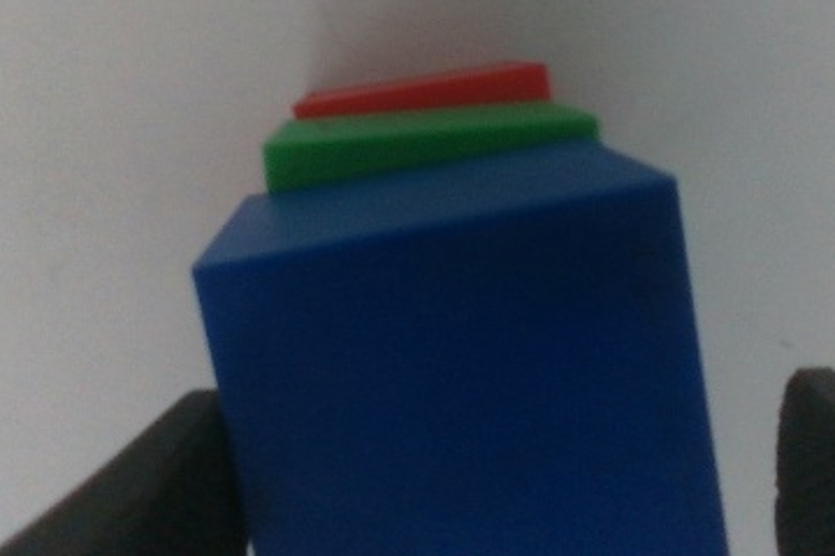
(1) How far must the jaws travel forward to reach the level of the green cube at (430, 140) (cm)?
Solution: about 7 cm
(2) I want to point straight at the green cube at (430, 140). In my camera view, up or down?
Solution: up
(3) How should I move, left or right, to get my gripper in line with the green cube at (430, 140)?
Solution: left
